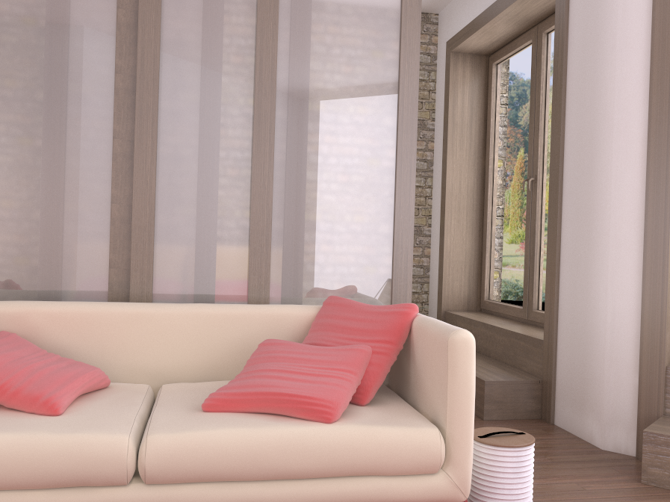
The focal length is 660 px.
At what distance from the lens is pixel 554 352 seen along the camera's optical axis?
3.93m

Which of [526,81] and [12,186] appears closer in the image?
[12,186]

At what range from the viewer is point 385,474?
2.18 meters

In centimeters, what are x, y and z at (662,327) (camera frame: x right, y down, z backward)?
(162, 38, -325)

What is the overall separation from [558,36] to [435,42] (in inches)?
93.6

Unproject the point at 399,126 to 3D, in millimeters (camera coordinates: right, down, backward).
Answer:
(318, -609, -3237)

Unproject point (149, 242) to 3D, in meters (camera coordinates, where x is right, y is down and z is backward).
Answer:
(-0.85, -0.04, -3.07)

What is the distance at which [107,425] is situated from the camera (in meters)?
2.11

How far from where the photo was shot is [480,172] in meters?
5.87

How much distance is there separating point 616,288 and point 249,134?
2033mm

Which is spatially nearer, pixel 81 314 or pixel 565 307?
pixel 81 314

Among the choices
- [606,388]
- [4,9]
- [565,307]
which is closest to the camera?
[4,9]

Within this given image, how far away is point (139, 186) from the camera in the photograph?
10.0 ft

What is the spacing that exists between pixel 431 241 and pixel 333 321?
3603 millimetres

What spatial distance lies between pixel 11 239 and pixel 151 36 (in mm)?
1119

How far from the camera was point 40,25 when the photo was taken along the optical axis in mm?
3024

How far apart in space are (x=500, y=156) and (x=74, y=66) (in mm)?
3623

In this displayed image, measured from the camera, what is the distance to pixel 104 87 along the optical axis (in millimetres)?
3079

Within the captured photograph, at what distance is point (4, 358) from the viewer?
2.35 m

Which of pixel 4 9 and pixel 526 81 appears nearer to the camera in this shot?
pixel 4 9

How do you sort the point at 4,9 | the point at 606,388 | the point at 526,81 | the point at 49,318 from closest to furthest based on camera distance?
1. the point at 49,318
2. the point at 4,9
3. the point at 606,388
4. the point at 526,81

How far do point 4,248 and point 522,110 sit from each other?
3.85 m

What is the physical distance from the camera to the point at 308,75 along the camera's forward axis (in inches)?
124
